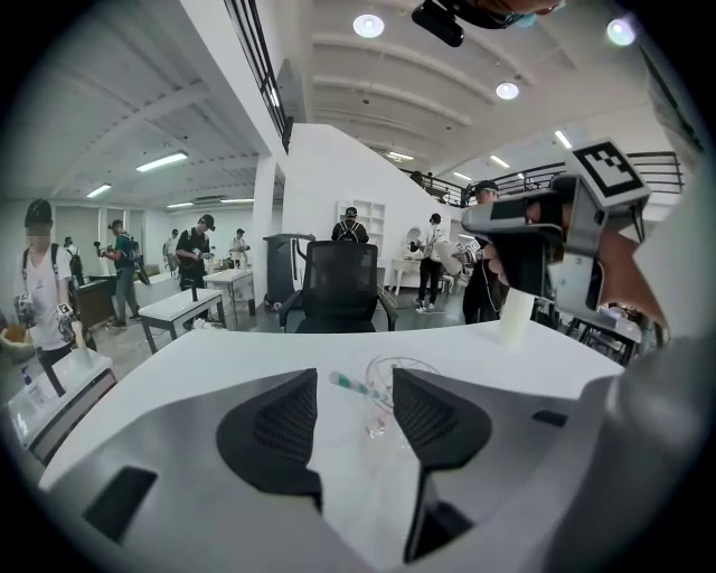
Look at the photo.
The depth of the point at <368, 155> exceeds that of the point at <247, 162> by 0.68 metres.
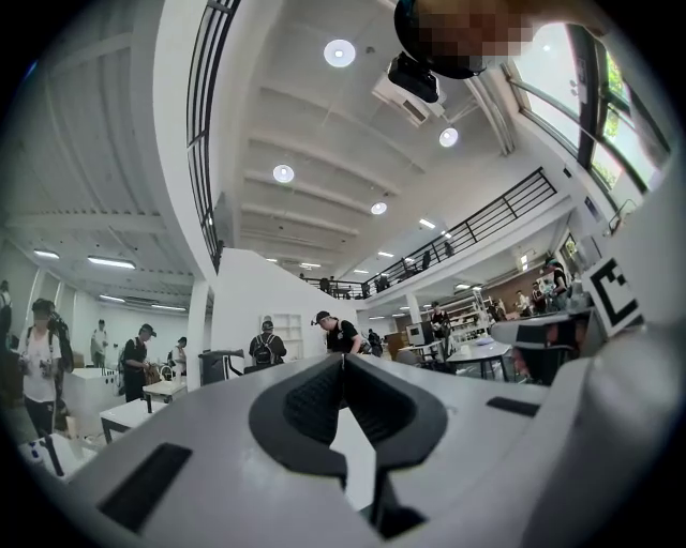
The depth of the point at <487, 203> exceeds that of the point at <443, 140> by 0.82 metres.
